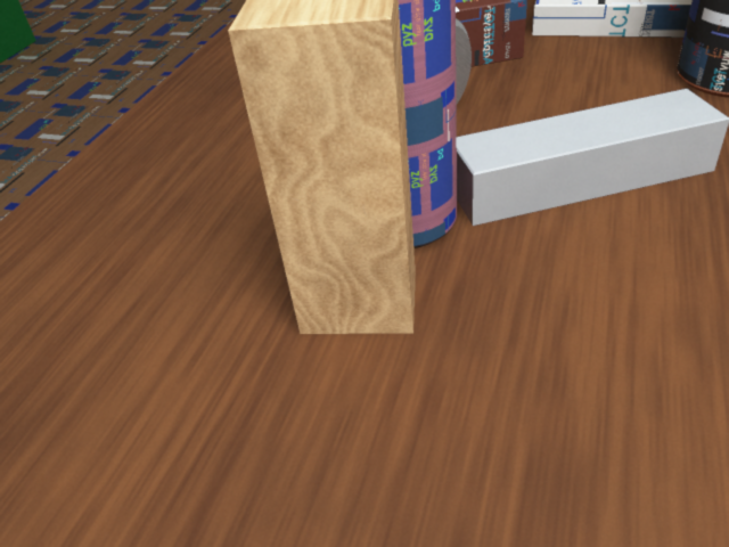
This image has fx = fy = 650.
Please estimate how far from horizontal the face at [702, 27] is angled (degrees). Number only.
90

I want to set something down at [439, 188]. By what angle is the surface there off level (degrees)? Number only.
90

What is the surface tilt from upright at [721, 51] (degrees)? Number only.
0

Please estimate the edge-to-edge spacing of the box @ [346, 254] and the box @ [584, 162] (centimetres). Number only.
5

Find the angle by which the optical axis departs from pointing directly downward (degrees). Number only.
49

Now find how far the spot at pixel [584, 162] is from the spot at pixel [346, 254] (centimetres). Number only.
14

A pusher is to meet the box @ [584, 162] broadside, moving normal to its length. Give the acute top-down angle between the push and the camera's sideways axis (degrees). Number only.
82

